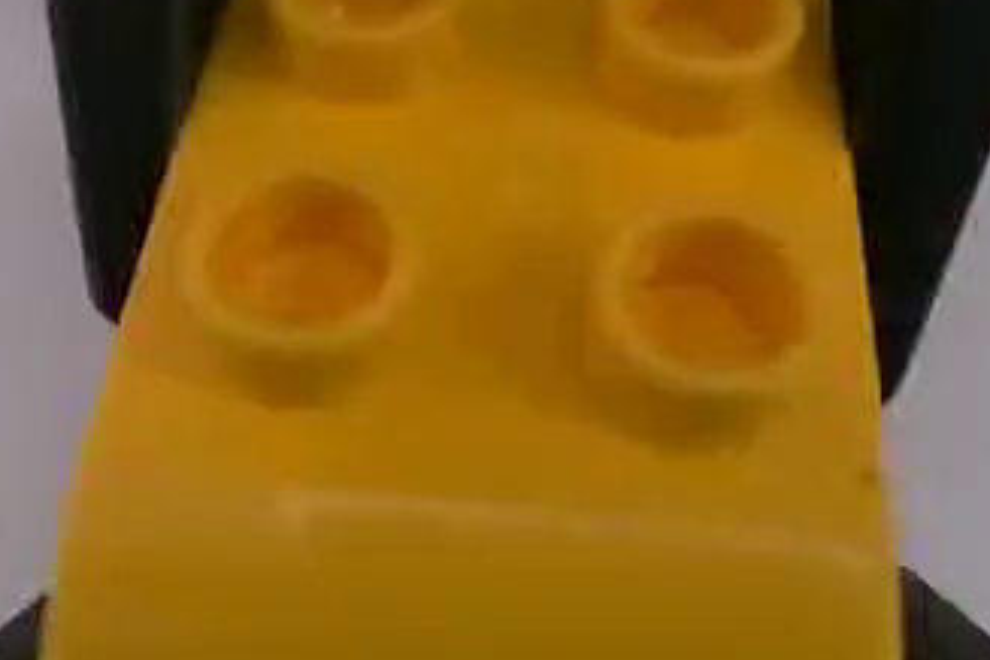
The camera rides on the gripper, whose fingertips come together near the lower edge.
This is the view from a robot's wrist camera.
fingertips to the yellow block assembly @ (476, 607): 0.049 m
